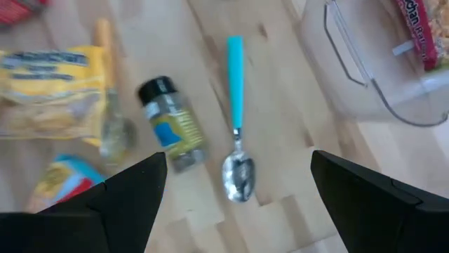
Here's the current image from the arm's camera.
left or right of the gripper, the small seasoning jar?
That's left.

How far in front of the end effector tip, along its axis, is the small seasoning jar?
I'd say 13 cm.

